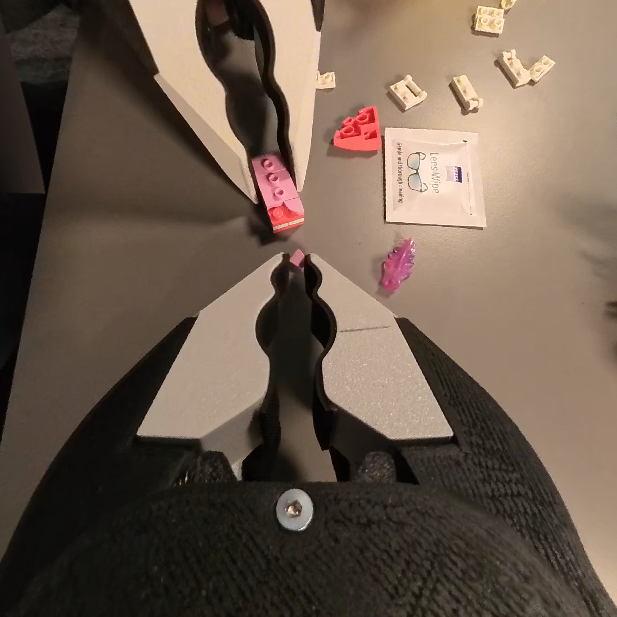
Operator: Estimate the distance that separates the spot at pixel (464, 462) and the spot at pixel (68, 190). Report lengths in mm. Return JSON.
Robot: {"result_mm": 199}
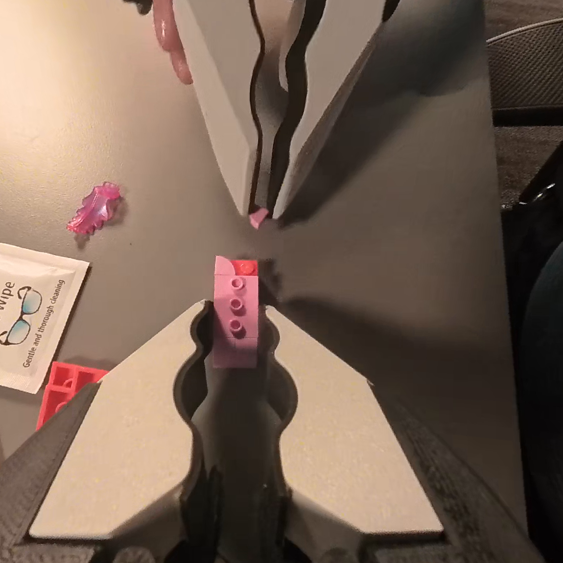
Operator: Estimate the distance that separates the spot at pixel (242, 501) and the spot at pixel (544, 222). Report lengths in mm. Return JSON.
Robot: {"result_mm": 291}
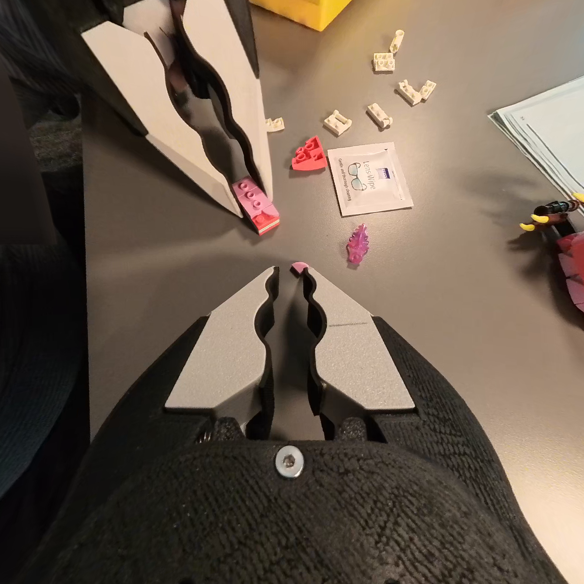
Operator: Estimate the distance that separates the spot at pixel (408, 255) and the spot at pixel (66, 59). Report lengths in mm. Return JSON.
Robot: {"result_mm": 198}
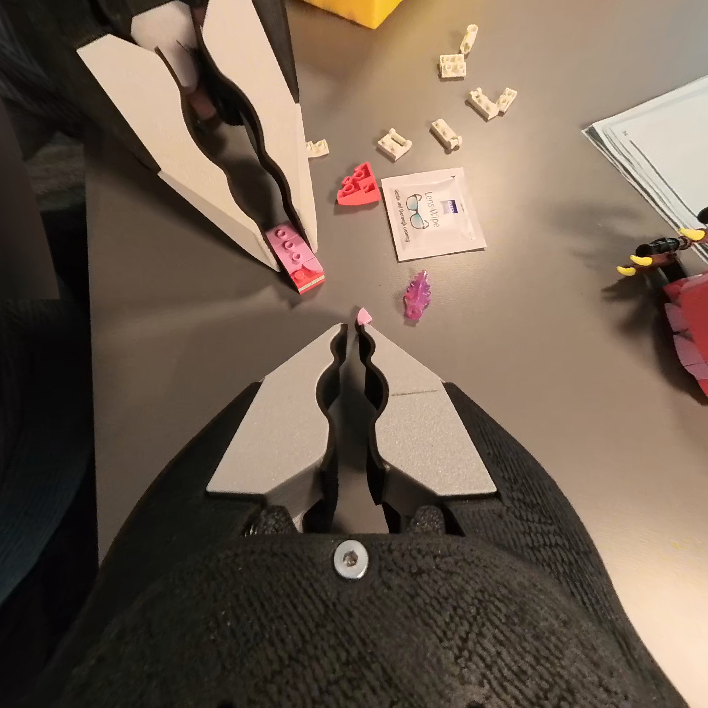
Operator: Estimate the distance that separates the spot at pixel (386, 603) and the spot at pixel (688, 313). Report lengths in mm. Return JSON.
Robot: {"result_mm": 185}
